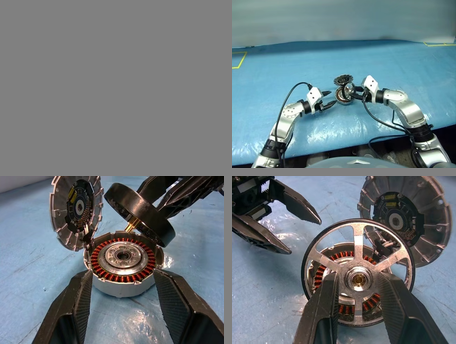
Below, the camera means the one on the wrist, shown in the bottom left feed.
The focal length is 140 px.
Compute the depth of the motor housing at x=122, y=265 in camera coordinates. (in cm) 13.9 centimeters
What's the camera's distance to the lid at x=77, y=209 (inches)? 5.0 inches
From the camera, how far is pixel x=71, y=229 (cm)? 12.4 centimeters
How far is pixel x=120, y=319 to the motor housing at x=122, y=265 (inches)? 2.0 inches
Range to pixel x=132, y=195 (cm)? 10.0 centimeters
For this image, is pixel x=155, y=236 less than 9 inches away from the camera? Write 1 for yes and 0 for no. 1
